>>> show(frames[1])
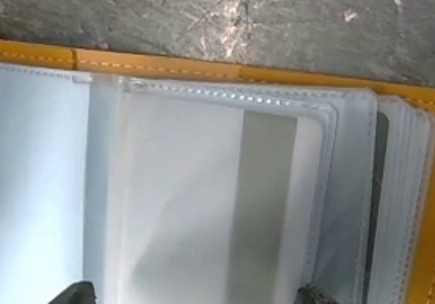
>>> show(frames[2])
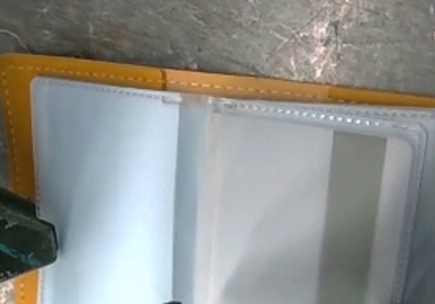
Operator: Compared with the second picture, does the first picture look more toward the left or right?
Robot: right
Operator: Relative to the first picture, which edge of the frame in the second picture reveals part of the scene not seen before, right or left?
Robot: left
